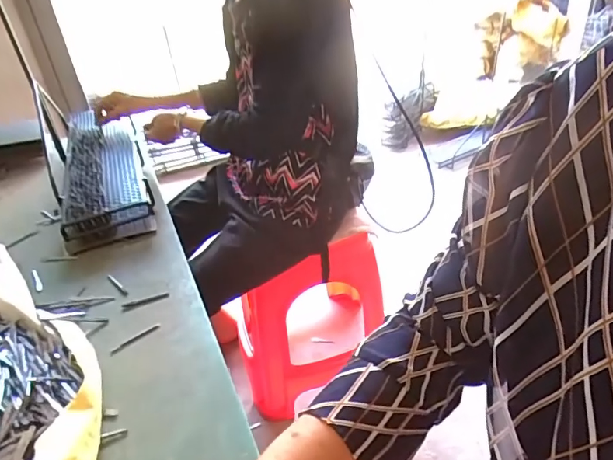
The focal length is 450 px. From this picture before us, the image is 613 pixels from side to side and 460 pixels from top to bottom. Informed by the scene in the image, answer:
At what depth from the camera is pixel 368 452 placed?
0.315 metres

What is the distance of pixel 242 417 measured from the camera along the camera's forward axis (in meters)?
0.511

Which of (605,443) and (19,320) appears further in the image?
(19,320)

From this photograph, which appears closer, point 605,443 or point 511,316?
point 605,443

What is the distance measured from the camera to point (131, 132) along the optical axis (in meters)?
1.322

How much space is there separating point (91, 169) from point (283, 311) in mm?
506

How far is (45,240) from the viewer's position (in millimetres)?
887

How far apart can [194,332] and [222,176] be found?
1.831 feet

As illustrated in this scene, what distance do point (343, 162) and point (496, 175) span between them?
70.8cm

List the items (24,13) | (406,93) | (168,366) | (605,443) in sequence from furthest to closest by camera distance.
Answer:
(406,93) → (24,13) → (168,366) → (605,443)

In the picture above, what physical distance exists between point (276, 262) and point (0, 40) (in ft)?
4.232

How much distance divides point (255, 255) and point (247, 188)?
155mm

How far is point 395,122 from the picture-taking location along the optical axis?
2835 mm

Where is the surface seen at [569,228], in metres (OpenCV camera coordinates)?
(0.144, -0.001, 0.241)

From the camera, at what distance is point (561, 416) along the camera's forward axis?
261mm

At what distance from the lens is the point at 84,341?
1.995 feet

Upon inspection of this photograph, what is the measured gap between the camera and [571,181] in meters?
0.233

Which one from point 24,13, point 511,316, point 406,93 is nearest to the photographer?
point 511,316

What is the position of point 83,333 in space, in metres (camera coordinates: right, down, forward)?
(-0.302, 0.141, 0.626)

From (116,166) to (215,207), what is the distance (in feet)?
0.783

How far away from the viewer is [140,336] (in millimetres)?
633

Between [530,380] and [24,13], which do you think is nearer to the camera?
[530,380]

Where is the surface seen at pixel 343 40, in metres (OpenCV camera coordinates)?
(0.071, -0.361, 0.857)
